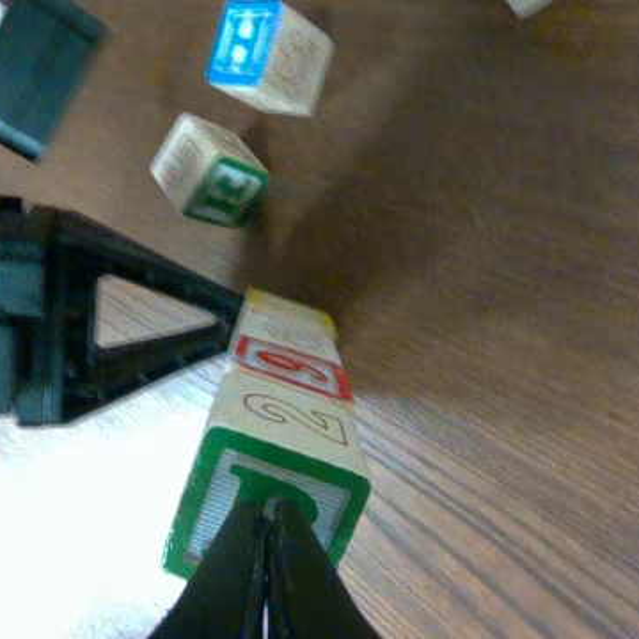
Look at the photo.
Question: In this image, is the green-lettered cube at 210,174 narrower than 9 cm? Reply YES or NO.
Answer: YES.

